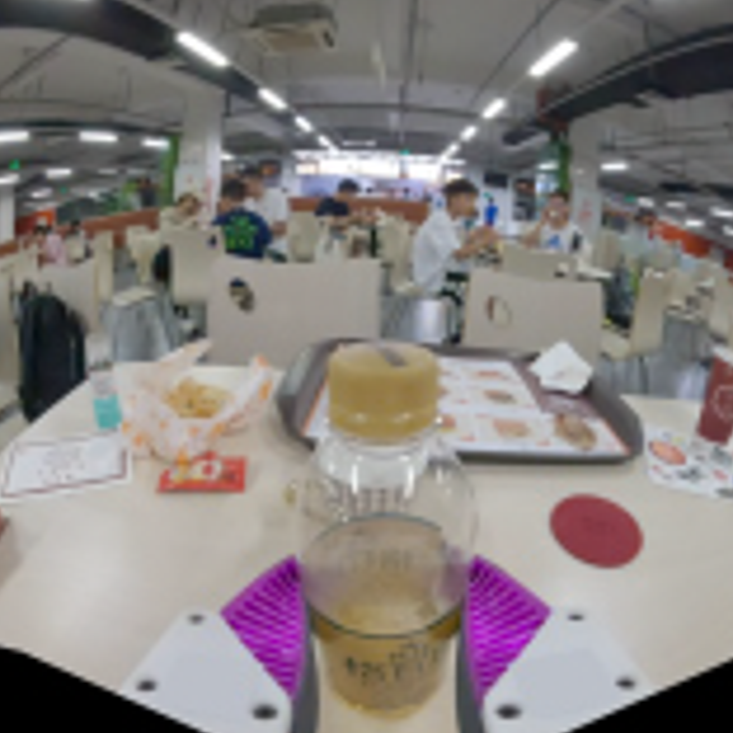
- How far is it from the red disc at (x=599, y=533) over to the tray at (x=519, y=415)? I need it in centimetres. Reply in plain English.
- I'd say 19.0 centimeters.
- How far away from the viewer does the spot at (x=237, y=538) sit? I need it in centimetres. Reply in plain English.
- It's roughly 27.5 centimeters from the lens.
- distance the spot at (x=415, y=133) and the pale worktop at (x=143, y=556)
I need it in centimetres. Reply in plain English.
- It comes to 825.4 centimeters.
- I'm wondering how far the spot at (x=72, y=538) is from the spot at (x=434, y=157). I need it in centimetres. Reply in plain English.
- Looks like 822.9 centimeters.
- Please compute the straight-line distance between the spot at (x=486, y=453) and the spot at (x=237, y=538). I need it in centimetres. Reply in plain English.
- I'd say 23.5 centimeters.
